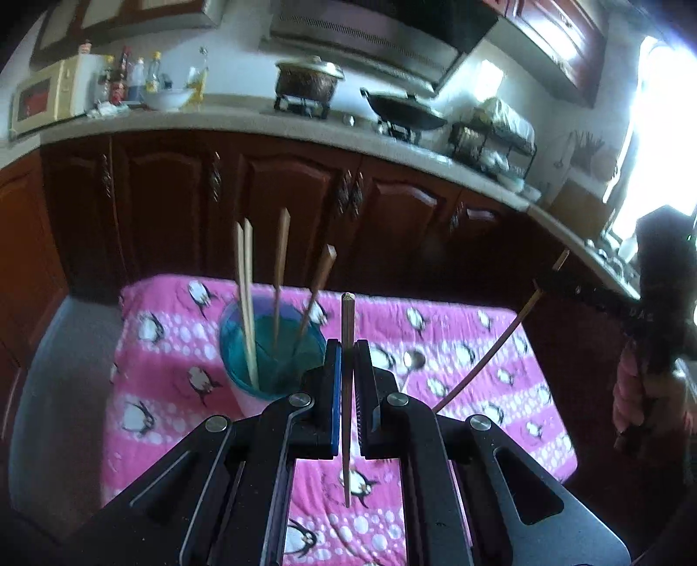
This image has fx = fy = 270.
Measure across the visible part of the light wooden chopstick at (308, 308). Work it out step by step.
Actual span ≈ 13.0 cm
Edge pixels: (293, 349), (332, 246)
Span in pixels = √((332 − 293)² + (349 − 246)²) = 110 px
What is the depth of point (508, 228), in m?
1.016
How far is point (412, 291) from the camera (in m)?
1.138
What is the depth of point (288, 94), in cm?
72.2
